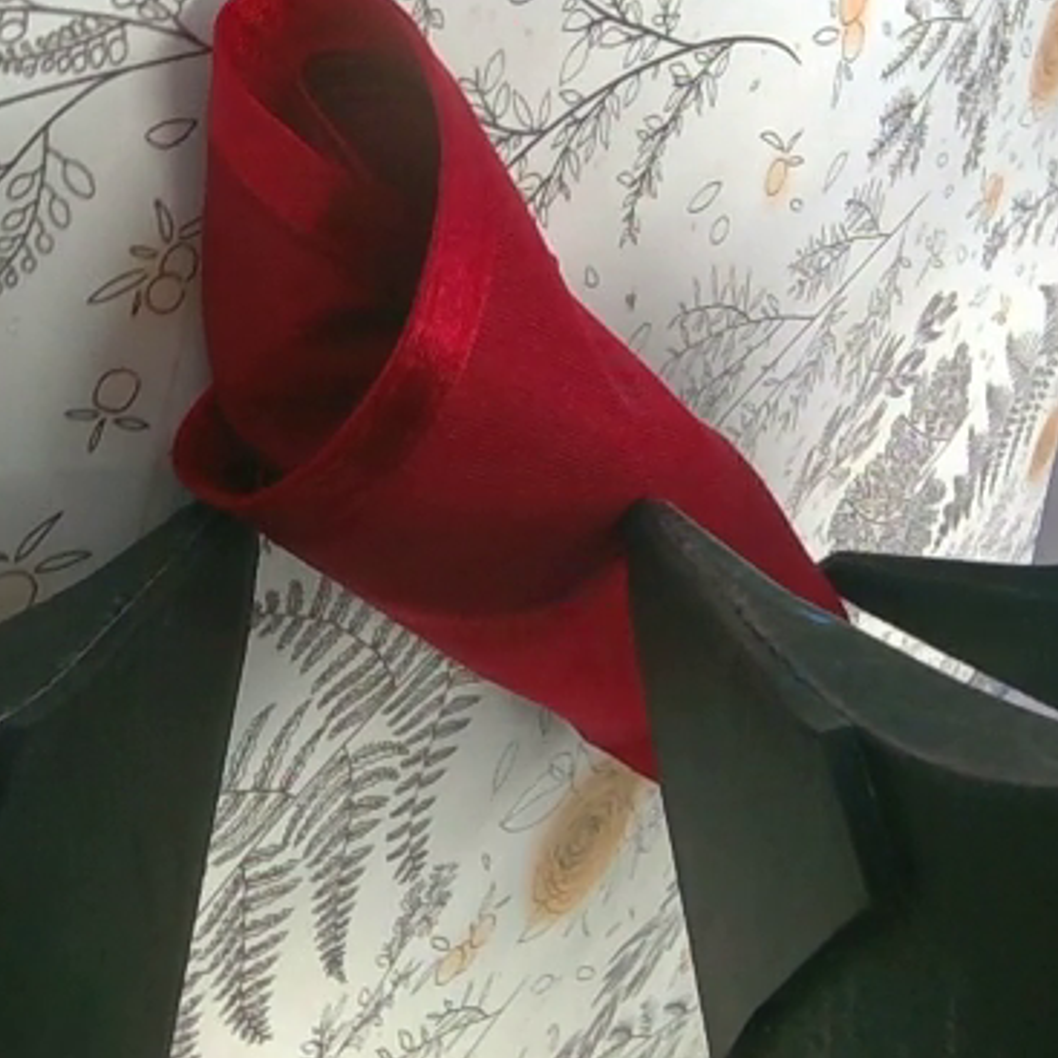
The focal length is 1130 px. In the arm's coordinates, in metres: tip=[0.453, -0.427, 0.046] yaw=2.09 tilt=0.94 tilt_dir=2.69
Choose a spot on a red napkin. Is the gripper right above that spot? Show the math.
Red napkin: at (419, 416)
Going straight down, the gripper lands at: (434, 519)
Error right in the image: about -0.012 m
Error up in the image: about 0.022 m
Image right, in the arm's axes = (cos(yaw), sin(yaw)) = (cos(2.09), sin(2.09)) = (-0.496, 0.868)
Image up, in the arm's axes = (-sin(yaw), cos(yaw)) = (-0.868, -0.496)
Move = error right * image right + error up * image up = -0.012 * (-0.496, 0.868) + 0.022 * (-0.868, -0.496) = (-0.013, -0.021) m
New position = tip + move = (0.453, -0.427) + (-0.013, -0.021) = (0.440, -0.448) m
Length of the move = sqrt((-0.013)^2 + (-0.021)^2) = 0.025 m
Lined up (within 0.02 m)? 0.025 >= 0.02, so no
